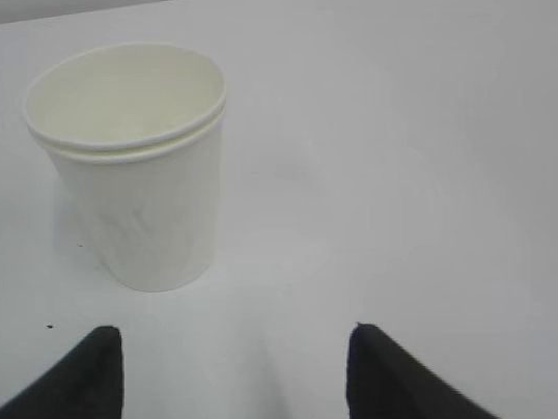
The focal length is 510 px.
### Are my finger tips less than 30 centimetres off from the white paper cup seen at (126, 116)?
Yes

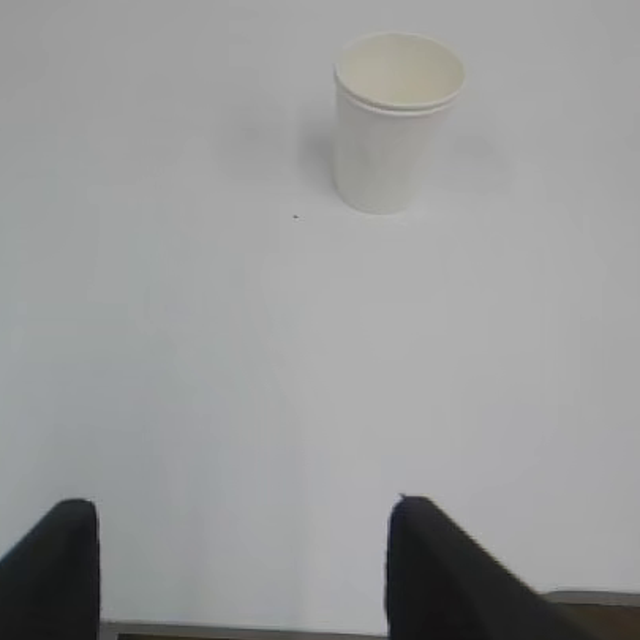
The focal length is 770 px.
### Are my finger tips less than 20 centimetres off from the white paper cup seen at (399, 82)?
No

